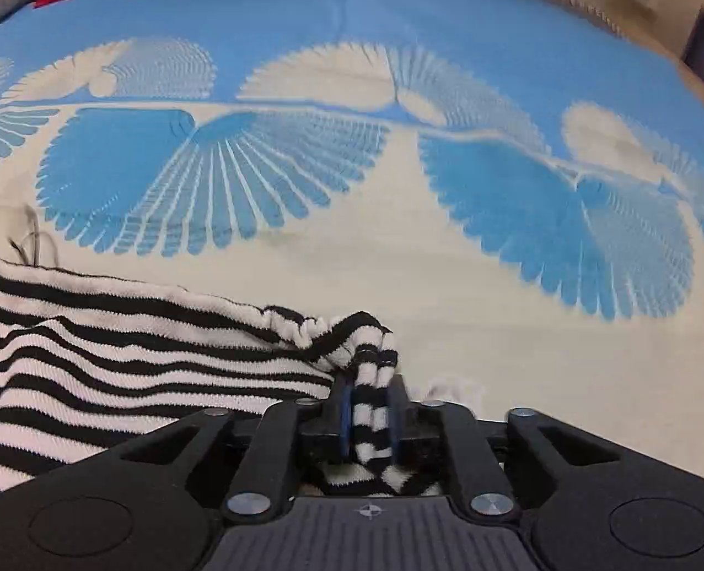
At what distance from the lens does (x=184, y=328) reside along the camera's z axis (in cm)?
14.6

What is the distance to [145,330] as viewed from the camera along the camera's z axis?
5.60 inches

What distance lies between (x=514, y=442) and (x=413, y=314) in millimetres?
120

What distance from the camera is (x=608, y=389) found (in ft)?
0.605

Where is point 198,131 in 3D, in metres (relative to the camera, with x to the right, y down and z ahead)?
(-0.111, -0.110, 0.268)

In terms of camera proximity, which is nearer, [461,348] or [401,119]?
[461,348]

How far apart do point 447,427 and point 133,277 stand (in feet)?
0.573

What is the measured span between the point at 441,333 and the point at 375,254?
0.056m

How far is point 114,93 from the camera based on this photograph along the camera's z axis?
295 mm

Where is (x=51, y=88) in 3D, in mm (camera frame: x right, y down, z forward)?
(-307, -198, 300)

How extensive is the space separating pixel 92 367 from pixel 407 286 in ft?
0.494

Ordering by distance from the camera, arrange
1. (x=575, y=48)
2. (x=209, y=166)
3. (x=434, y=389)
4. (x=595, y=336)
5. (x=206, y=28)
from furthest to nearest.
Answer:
(x=575, y=48)
(x=206, y=28)
(x=209, y=166)
(x=595, y=336)
(x=434, y=389)

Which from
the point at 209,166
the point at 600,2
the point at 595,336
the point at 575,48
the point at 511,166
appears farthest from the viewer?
the point at 600,2

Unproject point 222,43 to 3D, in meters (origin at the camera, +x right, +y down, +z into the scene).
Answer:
(-0.138, -0.252, 0.363)

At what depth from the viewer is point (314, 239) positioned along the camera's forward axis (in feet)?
0.724

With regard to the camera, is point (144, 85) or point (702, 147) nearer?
point (144, 85)

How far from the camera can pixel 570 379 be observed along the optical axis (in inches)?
7.32

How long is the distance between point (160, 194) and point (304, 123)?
117 mm

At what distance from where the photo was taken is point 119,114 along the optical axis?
0.276 m

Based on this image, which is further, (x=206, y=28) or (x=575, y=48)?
(x=575, y=48)

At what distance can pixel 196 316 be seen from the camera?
0.148 metres

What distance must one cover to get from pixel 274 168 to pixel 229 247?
0.228ft

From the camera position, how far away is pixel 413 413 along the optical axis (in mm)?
104
